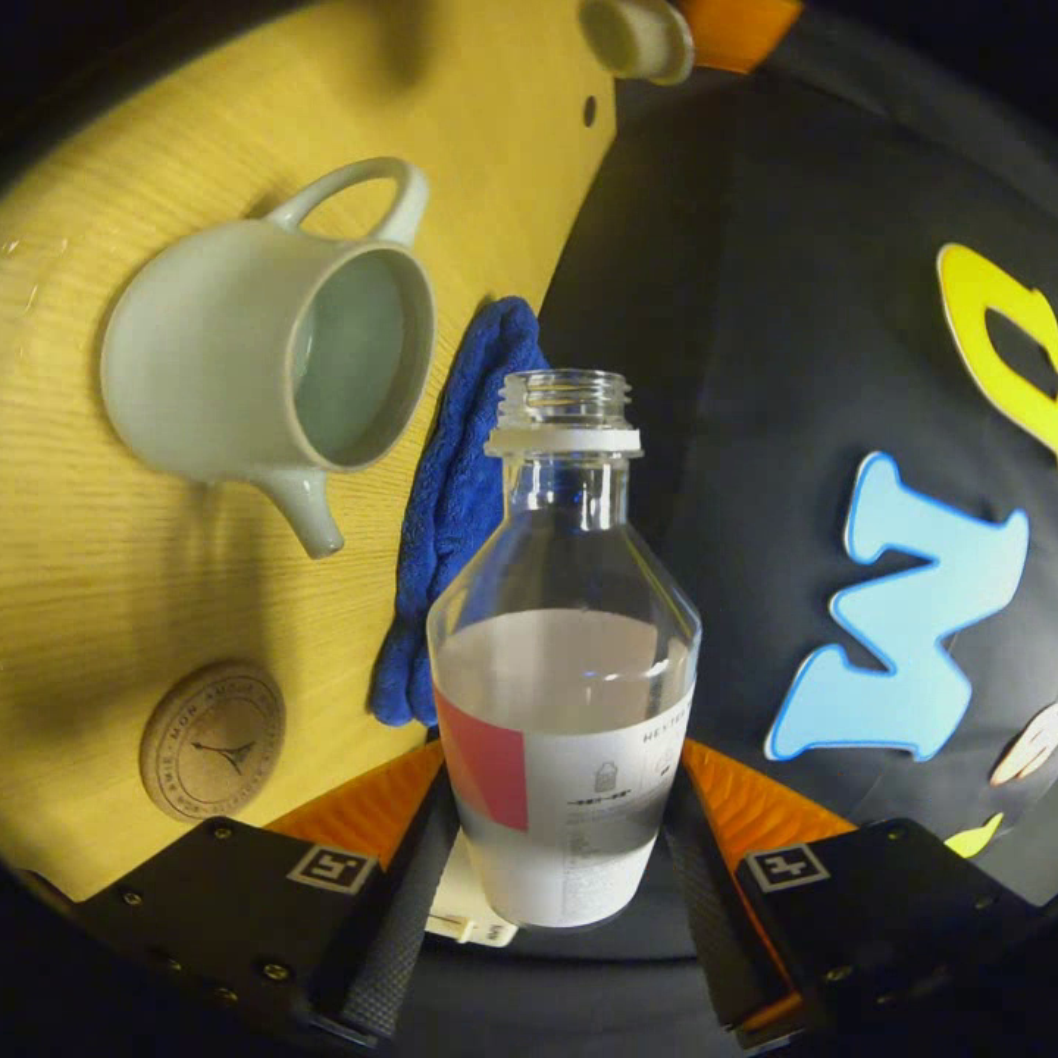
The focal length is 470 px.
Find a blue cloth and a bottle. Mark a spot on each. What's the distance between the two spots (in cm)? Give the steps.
Blue cloth: pixel (454, 509), depth ≈ 32.9 cm
Bottle: pixel (565, 622), depth ≈ 8.1 cm
Difference in the image plane ≈ 8.8 cm
Depth difference = 32.9 − 8.1 = 24.8 cm
Straight-line distance = √(difference in the image plane² + depth difference²) = √(8.8² + 24.8²) = 26.3 cm
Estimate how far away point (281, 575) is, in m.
0.207
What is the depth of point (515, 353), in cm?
30.4
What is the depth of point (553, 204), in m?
0.381
